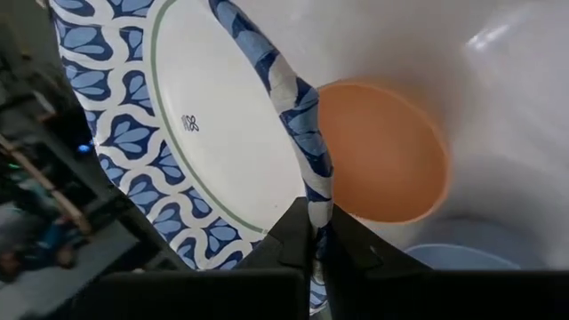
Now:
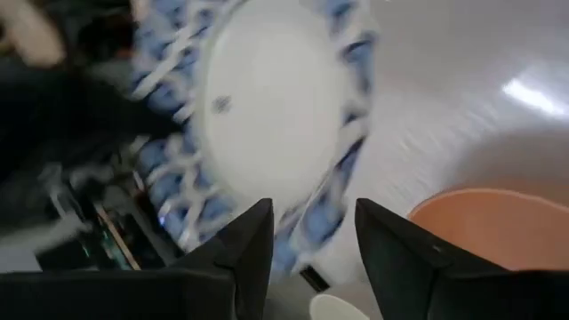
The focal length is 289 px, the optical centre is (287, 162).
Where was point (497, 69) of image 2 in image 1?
out of view
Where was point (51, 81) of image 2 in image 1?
moved
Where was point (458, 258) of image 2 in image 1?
on the gripper
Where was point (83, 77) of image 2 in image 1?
moved
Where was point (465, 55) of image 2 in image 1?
out of view
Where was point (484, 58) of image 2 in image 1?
out of view
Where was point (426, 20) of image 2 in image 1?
out of view
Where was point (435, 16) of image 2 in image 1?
out of view
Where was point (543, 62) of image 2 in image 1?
out of view
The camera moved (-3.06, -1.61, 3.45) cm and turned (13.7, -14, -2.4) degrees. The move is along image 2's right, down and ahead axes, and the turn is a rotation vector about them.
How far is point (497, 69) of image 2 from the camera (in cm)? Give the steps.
In image 1: out of view, so can't triangulate
Depth by eye: about 21.0 cm
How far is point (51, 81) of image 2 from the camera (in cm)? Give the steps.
In image 1: it moved, so can't triangulate
Depth by eye: about 17.8 cm
